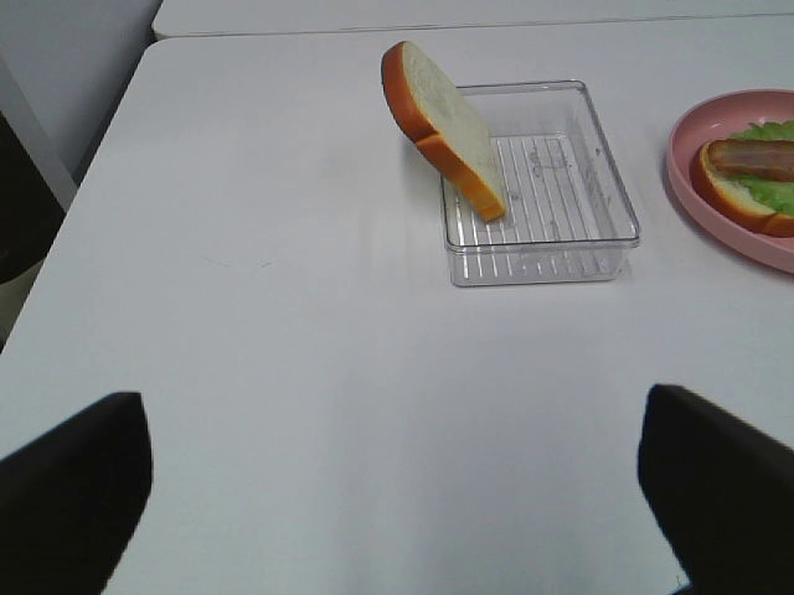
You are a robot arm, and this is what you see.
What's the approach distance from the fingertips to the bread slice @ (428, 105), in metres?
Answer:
0.346
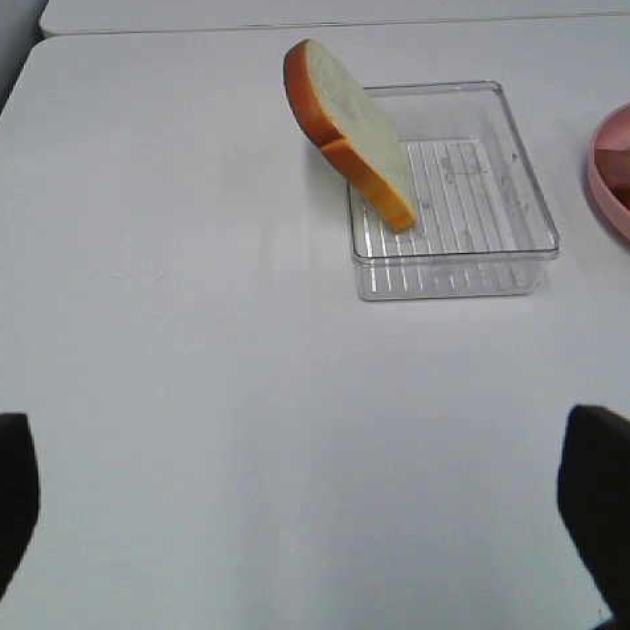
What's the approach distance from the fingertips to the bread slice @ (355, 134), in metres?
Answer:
0.355
